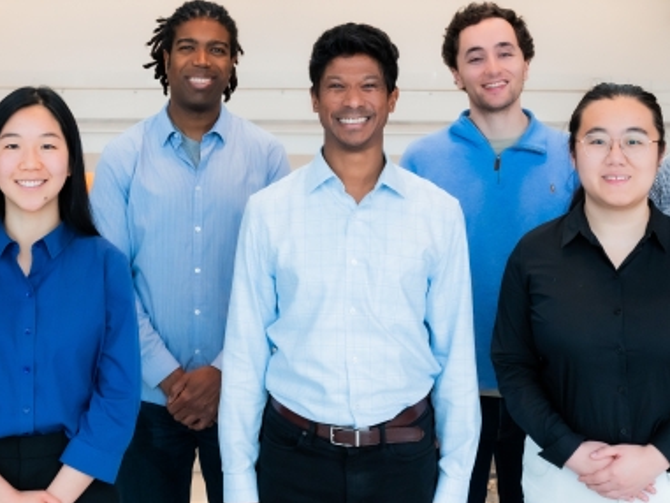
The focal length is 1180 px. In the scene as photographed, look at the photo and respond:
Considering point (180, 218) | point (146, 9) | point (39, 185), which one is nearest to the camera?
point (39, 185)

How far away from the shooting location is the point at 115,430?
236 cm

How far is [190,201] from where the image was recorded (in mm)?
2931

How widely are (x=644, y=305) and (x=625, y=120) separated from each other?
388 millimetres

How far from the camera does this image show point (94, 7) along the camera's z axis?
23872 mm

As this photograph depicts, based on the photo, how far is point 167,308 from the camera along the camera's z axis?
2.91m

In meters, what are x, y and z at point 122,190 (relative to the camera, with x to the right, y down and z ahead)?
(-0.53, -0.15, 2.94)

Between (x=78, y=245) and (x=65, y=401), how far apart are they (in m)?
0.32

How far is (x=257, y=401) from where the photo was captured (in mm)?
2564

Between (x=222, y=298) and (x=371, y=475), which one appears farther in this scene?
(x=222, y=298)

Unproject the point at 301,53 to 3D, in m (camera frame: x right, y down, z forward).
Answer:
(-0.67, -3.97, 23.80)

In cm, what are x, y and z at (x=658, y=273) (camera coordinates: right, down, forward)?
(68, 5, 248)

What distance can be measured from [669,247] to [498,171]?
0.62m

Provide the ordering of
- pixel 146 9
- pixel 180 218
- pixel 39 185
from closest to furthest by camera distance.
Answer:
pixel 39 185, pixel 180 218, pixel 146 9

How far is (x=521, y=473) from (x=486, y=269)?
0.52 meters

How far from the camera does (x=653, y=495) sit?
242 cm

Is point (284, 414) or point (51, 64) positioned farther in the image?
point (51, 64)

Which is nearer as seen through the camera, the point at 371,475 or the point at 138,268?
the point at 371,475

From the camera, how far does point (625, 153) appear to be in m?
2.47

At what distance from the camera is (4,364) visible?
2333 mm

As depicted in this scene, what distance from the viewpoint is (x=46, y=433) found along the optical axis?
93.1 inches

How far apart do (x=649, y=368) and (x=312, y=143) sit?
1648 centimetres

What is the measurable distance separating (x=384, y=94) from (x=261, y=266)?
0.47 m
